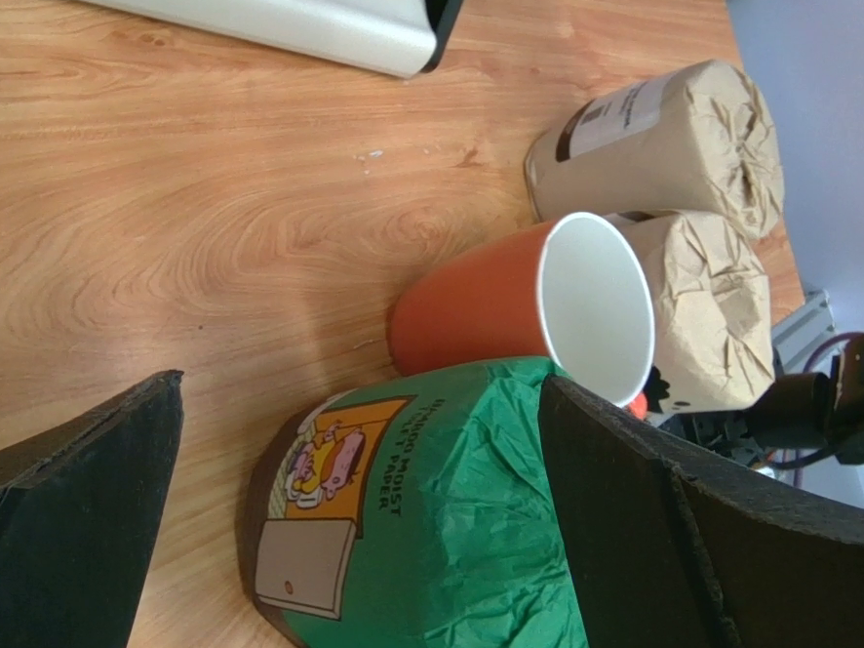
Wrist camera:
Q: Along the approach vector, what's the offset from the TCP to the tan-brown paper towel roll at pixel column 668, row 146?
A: The remaining forward travel before the fingers are even with the tan-brown paper towel roll at pixel column 668, row 146 is 20.4 cm.
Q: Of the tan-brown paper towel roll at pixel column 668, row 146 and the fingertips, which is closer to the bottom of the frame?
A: The fingertips are closer to the bottom edge than the tan-brown paper towel roll at pixel column 668, row 146.
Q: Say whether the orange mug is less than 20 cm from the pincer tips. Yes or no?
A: Yes.
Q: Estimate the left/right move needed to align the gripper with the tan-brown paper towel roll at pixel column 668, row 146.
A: Compared with the fingertips, the tan-brown paper towel roll at pixel column 668, row 146 sits off to the side by 16.4 cm right.
